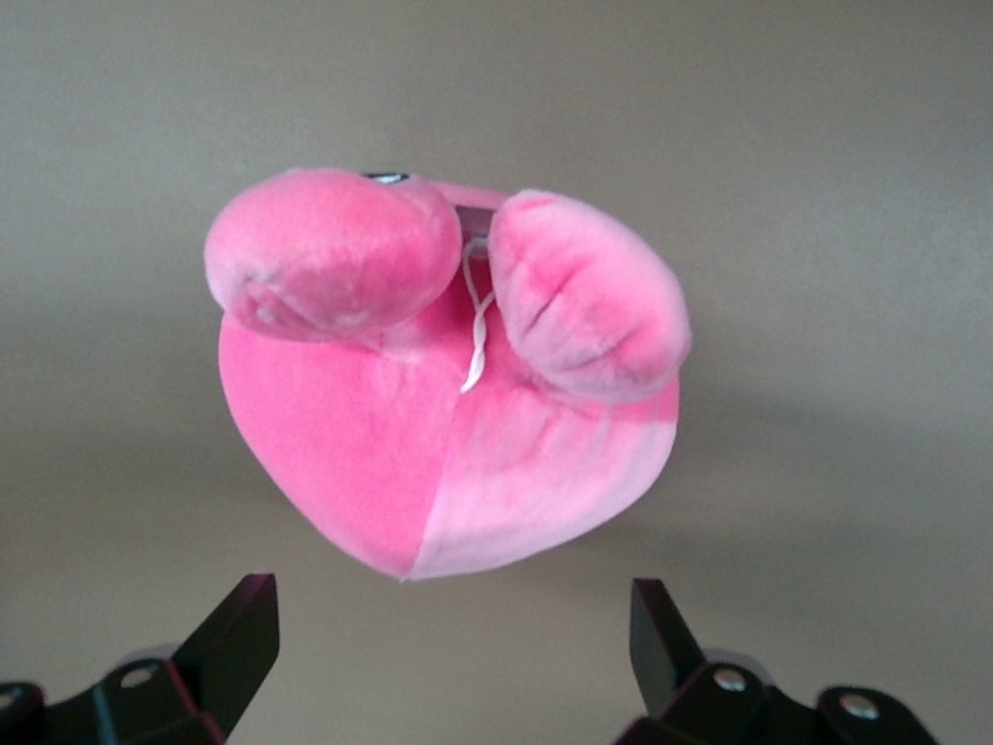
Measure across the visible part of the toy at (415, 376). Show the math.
Real span ≈ 17.5 cm
Endpoints: (219, 363), (677, 395)
Span in pixels = √((677 - 219)² + (395 - 363)²) = 459 px
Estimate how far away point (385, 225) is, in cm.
12.1
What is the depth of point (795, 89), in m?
0.288
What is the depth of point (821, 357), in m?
0.305
